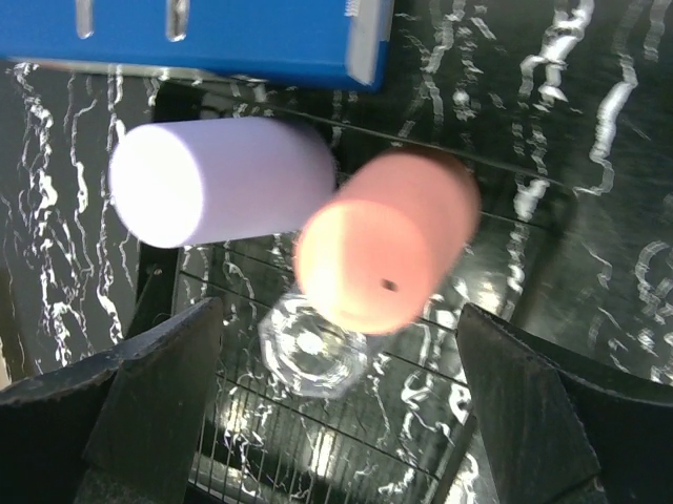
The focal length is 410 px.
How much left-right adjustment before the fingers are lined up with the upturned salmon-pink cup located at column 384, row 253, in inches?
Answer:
right by 0.8
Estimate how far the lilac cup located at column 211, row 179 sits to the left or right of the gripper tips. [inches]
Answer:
left by 2.3
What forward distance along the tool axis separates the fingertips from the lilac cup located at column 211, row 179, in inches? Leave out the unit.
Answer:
2.8
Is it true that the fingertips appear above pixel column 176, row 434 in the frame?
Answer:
yes
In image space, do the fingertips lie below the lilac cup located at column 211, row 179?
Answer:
yes
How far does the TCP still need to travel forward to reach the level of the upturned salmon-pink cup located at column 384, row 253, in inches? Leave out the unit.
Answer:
1.1
